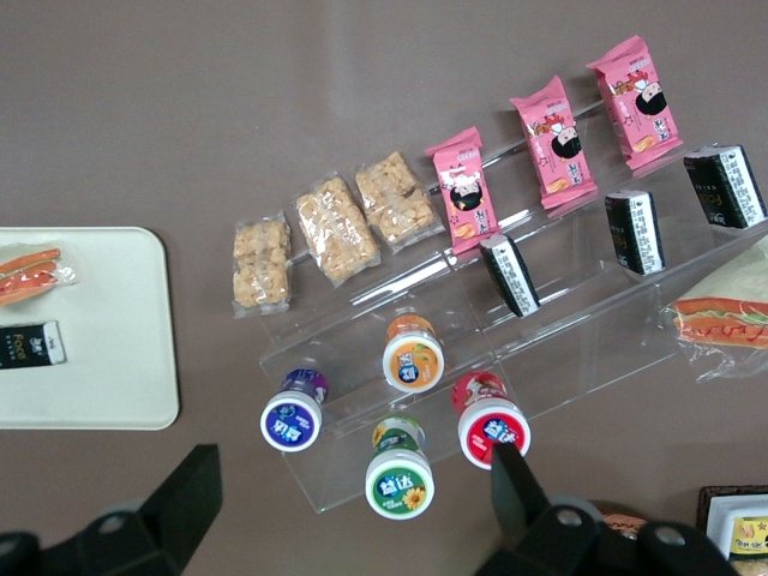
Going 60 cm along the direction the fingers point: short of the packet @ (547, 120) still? no
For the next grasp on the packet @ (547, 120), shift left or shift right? right
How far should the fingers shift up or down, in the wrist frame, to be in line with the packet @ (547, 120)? 18.4 cm up
